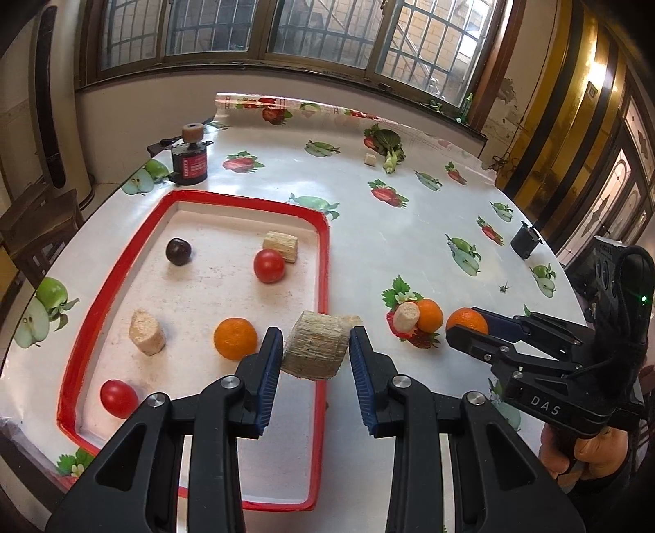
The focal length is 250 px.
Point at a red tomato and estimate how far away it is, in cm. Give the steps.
Location: (269, 263)
Endpoints: (269, 249), (269, 282)
Apparent size = 282 - 249 = 33 px
Actual size ≈ 3.2 cm
Depth = focal length × actual size / apparent size = 250 × 3.2 / 33 = 24.2 cm
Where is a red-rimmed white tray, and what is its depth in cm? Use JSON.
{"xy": [192, 297], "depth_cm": 21.9}
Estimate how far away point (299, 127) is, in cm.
56.0
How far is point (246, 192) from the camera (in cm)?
35.0
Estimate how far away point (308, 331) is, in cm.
11.5
